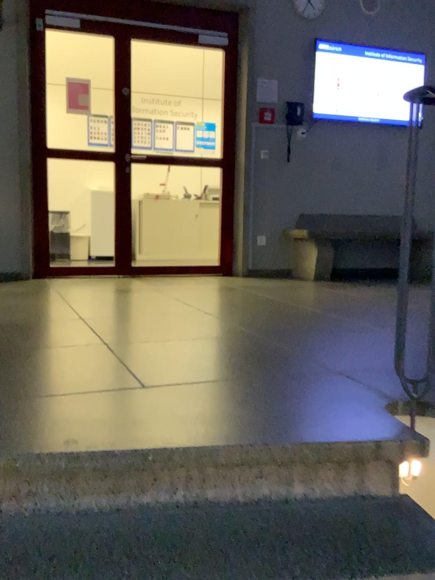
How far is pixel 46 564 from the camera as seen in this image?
1257 millimetres

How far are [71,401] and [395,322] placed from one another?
1046 mm

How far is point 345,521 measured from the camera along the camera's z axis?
4.82 feet

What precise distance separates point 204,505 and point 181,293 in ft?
9.94

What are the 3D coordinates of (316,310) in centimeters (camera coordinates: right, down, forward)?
(60, 12, 365)

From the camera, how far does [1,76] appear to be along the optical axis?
185 inches

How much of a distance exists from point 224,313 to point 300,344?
904 mm

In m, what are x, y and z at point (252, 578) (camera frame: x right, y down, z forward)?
(0.07, 0.59, 1.24)

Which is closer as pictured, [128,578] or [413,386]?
[128,578]

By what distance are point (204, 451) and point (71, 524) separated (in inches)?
13.9

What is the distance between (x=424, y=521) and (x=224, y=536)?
50 cm

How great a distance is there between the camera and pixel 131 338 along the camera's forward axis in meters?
2.73

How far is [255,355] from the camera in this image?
2449 mm

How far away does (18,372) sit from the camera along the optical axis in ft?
6.94

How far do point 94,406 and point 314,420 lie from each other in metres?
0.63

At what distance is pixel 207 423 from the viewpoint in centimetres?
164

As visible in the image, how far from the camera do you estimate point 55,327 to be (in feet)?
9.74

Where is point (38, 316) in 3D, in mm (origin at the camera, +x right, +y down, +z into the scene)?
(-991, 145, 3314)

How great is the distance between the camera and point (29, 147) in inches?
193
